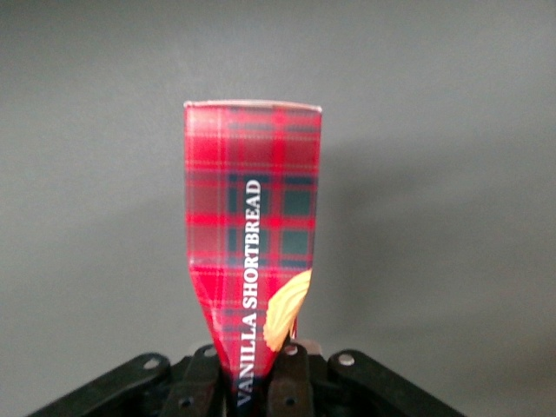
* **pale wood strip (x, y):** Not in the image
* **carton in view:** Yes
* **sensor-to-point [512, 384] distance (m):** 0.420
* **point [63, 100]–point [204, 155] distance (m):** 0.345
